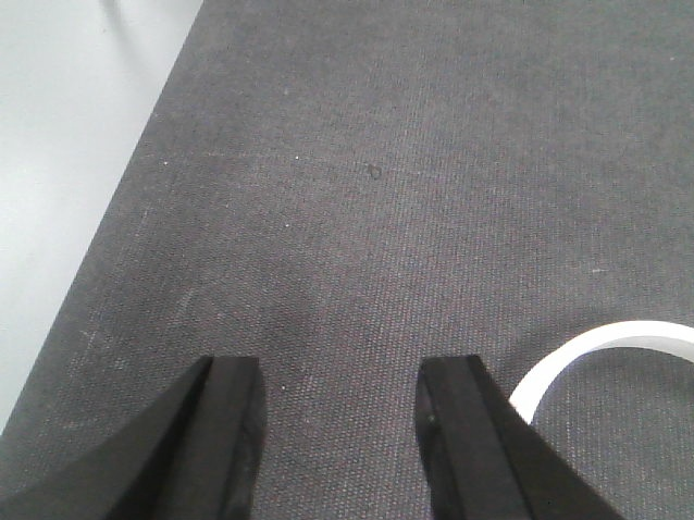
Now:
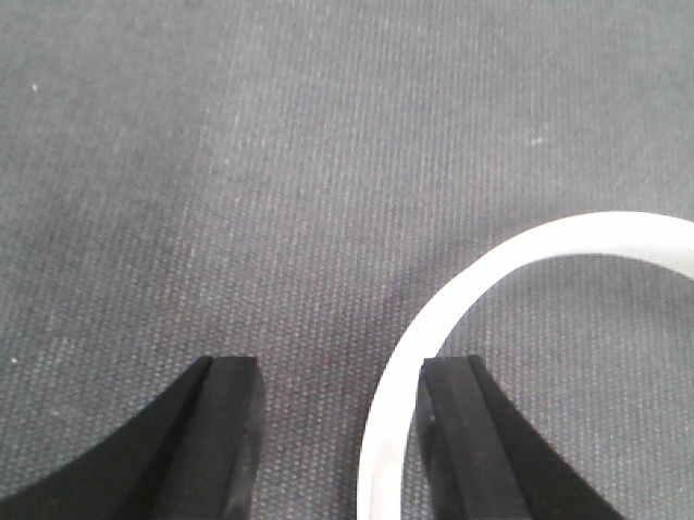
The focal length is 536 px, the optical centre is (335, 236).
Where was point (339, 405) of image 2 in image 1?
hidden
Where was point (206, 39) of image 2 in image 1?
[384, 199]
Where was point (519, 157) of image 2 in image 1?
[584, 280]
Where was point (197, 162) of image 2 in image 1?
[381, 274]
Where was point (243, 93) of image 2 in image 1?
[407, 232]
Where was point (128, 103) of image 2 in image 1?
[341, 237]
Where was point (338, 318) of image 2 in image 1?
hidden
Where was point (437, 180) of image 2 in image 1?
[531, 292]
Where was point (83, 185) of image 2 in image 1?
[317, 285]
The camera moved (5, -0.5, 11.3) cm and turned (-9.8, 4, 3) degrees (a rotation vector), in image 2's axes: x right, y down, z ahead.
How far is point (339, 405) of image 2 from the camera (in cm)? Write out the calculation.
Match in image 1: hidden, so can't triangulate
Depth ≈ 16.2 cm
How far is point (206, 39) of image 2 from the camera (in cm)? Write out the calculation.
Match in image 1: (384, 199)
Lens distortion: small
Corrected for the turn = (384, 199) rotated by (9.8, -4, -3) degrees = (343, 104)
Shift in x = 343 - 206 = 137 px
Pixels from centre = 343 - 335 = 8 px
Depth = (focal length × move right - pixels from centre × move ahead) / shift = (536 × 5 - 8 × 11.3) / 137 = (2680 - 90.4) / 137 = 2589.6 / 137 = 18.9 cm
